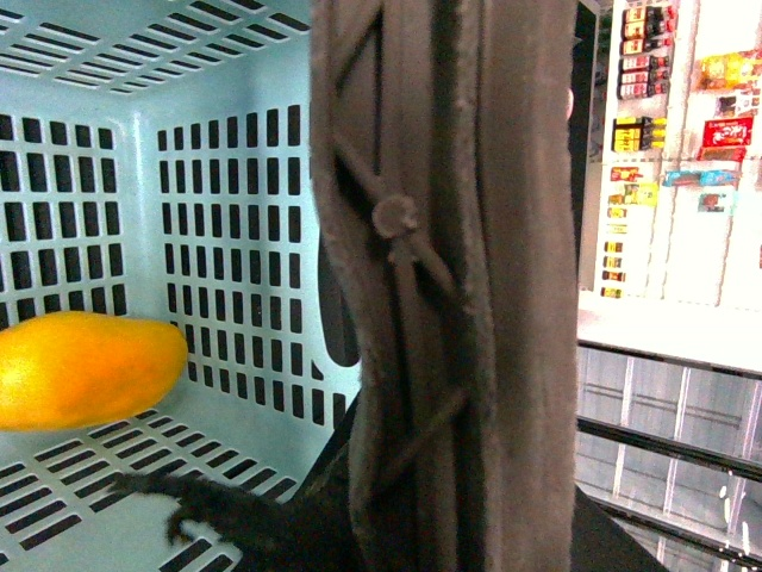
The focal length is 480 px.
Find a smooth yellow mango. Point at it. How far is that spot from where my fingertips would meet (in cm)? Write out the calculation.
Where the fingertips would meet: at (422, 392), depth ≈ 10.2 cm
Smooth yellow mango: at (75, 368), depth ≈ 23.5 cm
Ahead = object depth - fingertip depth = 23.5 - 10.2 = 13.3 cm
Right of the fingertips ≈ -16.1 cm
Down from the fingertips ≈ 1.7 cm
Total distance = √(ahead² + right² + down²) = √(13.3² + (-16.1)² + 1.7²) = 21.0 cm
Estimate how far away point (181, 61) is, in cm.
24.3
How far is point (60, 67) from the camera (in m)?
0.238
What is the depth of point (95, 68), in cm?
24.4
